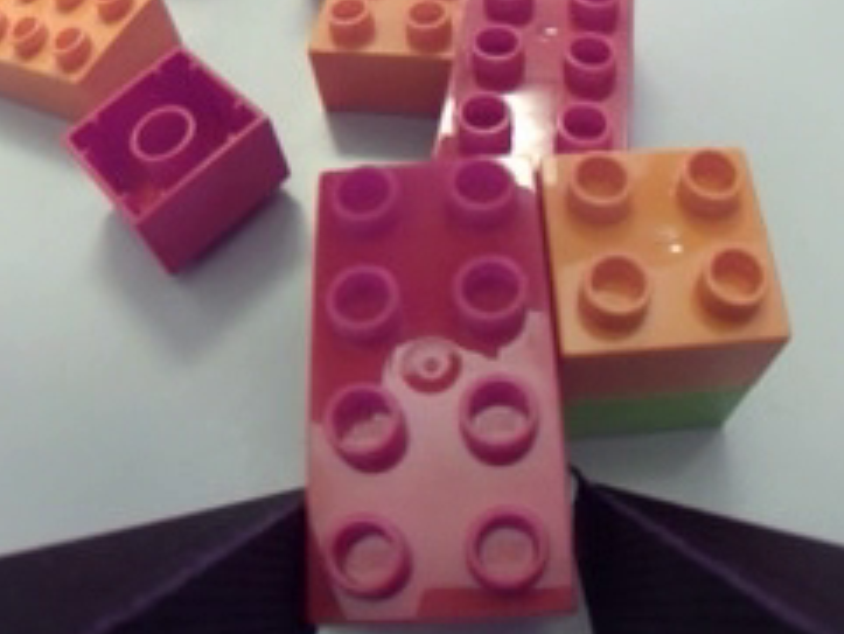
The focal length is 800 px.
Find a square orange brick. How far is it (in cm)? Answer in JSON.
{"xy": [663, 260], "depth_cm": 10.6}
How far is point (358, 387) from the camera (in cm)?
9.1
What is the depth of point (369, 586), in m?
0.08
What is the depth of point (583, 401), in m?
0.12
